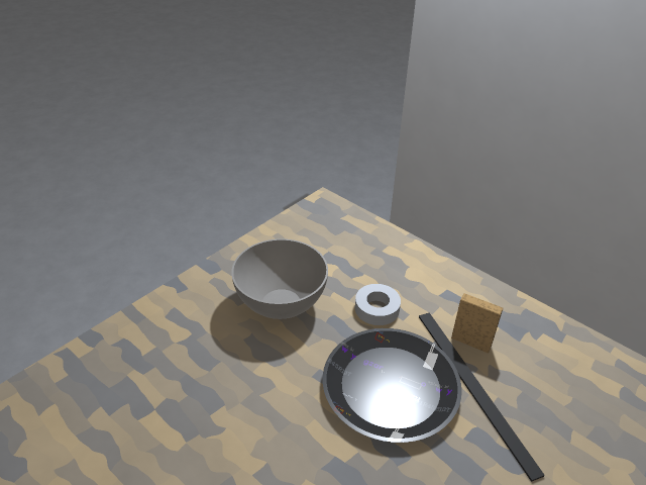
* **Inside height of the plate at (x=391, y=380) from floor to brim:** 1.1 centimeters
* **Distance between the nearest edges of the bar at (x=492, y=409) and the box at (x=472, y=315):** 0.6 centimeters
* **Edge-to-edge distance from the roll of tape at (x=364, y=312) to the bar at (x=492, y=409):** 2.7 centimeters
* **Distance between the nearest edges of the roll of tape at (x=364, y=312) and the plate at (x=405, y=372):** 1.8 centimeters
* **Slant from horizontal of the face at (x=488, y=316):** 89 deg
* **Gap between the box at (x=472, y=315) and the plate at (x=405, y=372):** 3.5 centimeters
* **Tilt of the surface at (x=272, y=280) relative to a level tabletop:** 45 deg
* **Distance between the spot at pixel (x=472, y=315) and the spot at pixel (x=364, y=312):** 14.3 centimeters
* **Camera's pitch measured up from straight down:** 50 deg
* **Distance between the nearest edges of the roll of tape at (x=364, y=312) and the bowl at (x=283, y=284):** 5.0 centimeters
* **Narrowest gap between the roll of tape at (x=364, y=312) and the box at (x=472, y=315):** 7.8 centimeters
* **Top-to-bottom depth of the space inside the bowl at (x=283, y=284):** 6.3 centimeters
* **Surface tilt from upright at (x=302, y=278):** 40 deg
